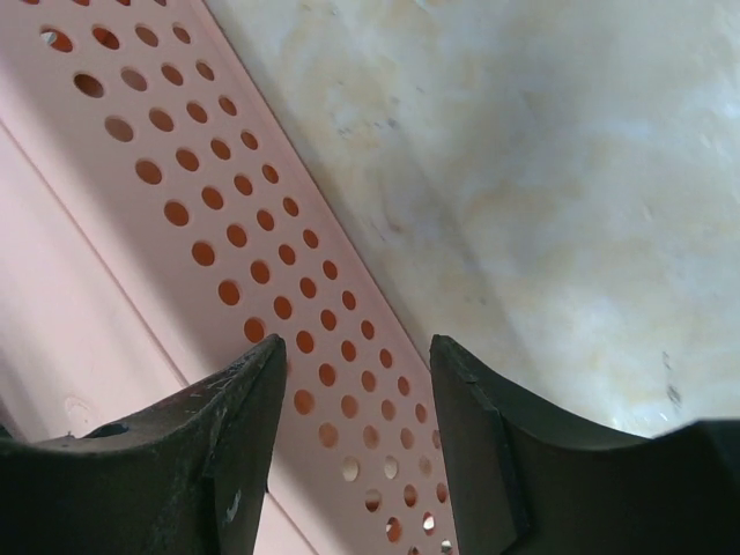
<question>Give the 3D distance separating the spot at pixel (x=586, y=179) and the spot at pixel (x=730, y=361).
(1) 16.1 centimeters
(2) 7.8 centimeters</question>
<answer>(2)</answer>
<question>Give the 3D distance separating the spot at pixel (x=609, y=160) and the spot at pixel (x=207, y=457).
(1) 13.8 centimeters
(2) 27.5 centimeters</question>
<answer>(1)</answer>
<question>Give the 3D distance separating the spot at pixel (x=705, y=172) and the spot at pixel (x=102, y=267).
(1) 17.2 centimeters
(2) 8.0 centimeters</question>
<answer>(1)</answer>
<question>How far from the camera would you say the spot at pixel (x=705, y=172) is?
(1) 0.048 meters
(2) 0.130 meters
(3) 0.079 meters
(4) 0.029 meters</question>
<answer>(2)</answer>
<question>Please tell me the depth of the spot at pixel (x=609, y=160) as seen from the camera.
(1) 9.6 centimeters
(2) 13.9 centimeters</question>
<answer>(2)</answer>
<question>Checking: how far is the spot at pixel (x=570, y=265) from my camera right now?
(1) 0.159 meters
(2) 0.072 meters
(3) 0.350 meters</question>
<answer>(1)</answer>
